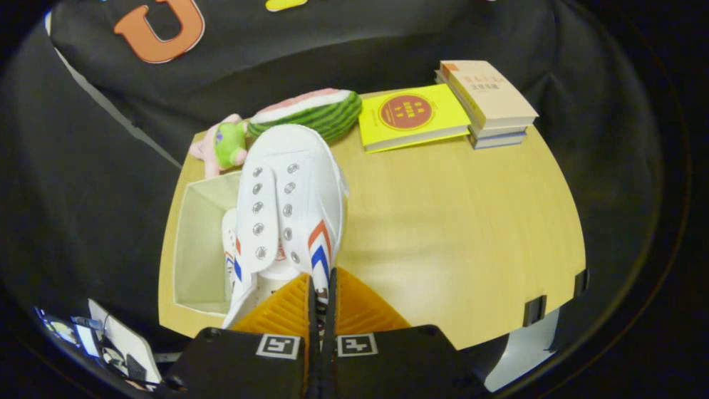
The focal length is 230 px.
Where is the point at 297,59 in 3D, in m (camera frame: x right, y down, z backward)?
(-0.157, -0.479, -0.549)

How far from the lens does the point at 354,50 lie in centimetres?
55.2

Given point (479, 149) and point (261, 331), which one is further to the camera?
point (479, 149)

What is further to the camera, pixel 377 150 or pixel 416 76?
pixel 416 76

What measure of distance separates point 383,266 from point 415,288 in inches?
3.19

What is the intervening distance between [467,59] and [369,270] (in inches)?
32.86

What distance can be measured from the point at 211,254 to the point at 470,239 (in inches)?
21.08

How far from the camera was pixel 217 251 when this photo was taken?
427 mm

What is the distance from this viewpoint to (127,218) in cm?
55.8

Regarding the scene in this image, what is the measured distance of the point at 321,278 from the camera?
0.13 metres

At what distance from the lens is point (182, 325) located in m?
0.35

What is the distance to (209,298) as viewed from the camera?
348 mm

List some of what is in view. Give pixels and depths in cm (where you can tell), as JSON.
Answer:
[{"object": "open storage box", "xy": [201, 248], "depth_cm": 37.4}, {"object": "white shoe", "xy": [290, 205]}]

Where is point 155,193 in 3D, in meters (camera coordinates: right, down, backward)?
(-0.861, -0.005, -0.725)

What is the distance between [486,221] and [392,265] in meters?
0.23

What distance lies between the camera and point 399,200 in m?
0.49

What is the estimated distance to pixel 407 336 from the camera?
71 mm
